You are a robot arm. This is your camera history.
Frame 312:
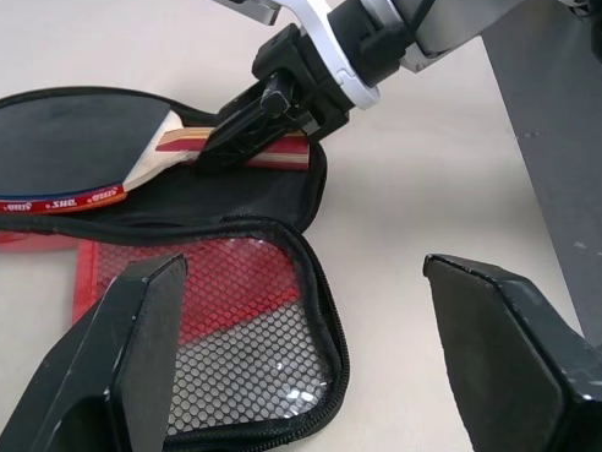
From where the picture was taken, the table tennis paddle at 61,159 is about 29.4 centimetres away.
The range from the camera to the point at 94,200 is 27.3 centimetres.
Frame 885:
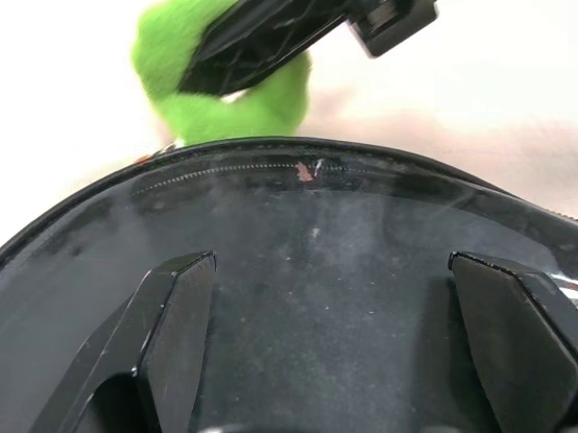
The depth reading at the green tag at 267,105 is 17.3 centimetres.
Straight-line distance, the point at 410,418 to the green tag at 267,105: 13.1 centimetres.
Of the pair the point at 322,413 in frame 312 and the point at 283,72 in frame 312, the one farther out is the point at 283,72 in frame 312.
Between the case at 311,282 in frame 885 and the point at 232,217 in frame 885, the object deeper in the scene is the point at 232,217 in frame 885.
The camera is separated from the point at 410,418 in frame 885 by 8.2 centimetres.
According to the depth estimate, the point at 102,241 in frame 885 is 13.4 centimetres from the camera.
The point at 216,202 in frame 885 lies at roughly 13.8 centimetres from the camera.
